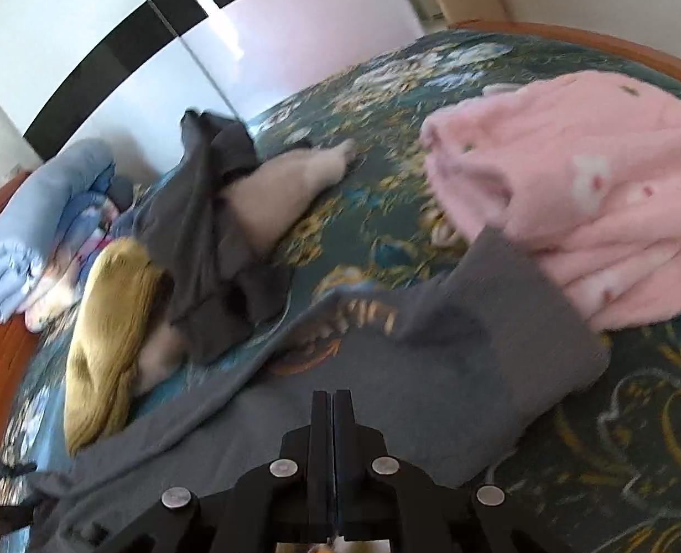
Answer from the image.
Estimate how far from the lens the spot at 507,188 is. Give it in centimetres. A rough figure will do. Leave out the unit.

15

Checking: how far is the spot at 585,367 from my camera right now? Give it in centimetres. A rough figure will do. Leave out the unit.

13

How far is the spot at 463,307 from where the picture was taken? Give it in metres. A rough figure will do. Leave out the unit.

0.18

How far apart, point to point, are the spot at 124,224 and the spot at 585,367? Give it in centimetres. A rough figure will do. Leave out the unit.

68

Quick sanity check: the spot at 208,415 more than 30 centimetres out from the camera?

No

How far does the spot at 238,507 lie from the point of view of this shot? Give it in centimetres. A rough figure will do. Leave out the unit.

6

